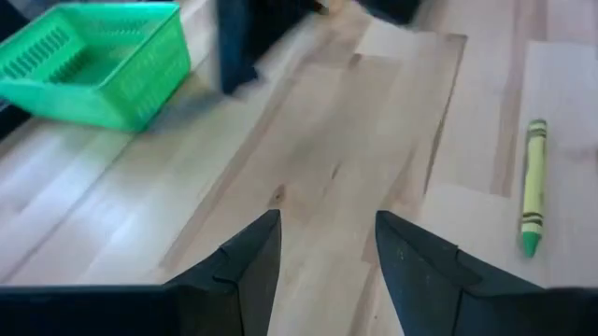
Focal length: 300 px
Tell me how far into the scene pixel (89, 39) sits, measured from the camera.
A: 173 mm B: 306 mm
B: 306 mm
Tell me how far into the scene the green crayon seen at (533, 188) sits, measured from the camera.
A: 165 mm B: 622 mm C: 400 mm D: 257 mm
A: 165 mm
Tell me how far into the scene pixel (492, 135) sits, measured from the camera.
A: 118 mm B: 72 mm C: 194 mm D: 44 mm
C: 194 mm
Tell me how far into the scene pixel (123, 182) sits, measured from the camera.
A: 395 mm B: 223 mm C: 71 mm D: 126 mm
B: 223 mm
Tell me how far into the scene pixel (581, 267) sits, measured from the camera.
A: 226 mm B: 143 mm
B: 143 mm
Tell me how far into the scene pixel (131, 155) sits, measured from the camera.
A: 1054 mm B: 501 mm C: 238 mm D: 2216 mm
C: 238 mm
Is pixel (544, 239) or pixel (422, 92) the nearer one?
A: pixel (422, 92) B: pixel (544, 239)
B: pixel (544, 239)
